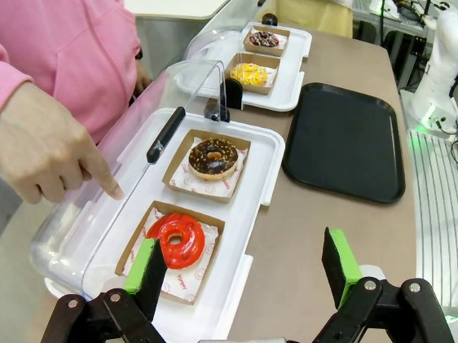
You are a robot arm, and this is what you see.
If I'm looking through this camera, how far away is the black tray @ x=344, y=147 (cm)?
61

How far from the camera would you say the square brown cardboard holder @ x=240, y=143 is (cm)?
59

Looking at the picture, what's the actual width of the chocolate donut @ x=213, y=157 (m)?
0.09

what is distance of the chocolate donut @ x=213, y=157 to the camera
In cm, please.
56

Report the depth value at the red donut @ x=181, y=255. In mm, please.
416

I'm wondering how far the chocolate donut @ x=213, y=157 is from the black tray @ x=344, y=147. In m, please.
0.29

